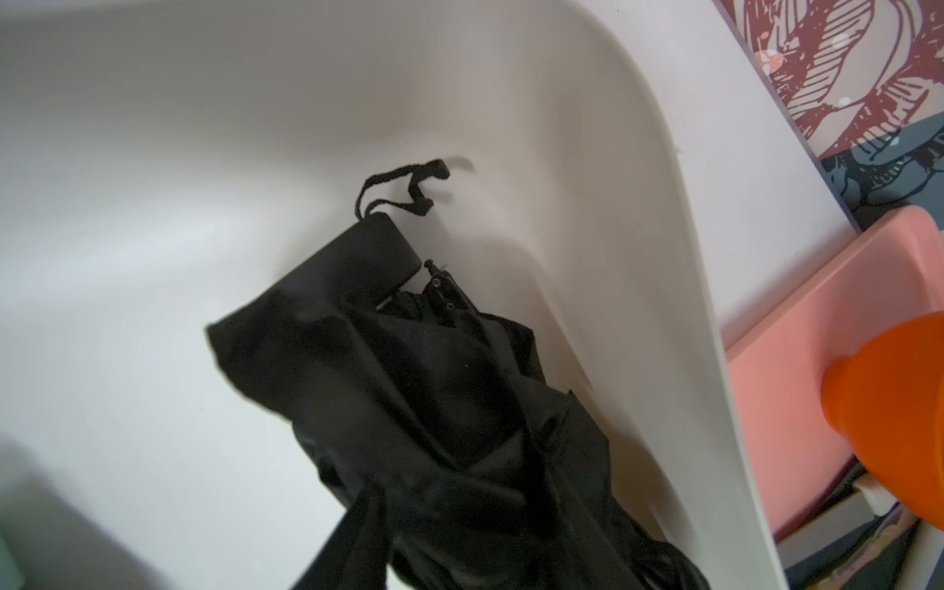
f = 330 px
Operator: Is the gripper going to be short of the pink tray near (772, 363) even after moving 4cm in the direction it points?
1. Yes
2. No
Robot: 1.
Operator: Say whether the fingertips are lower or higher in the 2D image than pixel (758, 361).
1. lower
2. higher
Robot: 1.
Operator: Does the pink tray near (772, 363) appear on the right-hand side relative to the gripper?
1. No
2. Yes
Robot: 2.
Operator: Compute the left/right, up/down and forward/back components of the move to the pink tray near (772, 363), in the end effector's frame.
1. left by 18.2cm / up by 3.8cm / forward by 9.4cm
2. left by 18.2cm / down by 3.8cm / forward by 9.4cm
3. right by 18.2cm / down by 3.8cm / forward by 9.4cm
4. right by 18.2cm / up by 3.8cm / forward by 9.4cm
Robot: 3.
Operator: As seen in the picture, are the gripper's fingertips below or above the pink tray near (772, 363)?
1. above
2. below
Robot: 2.
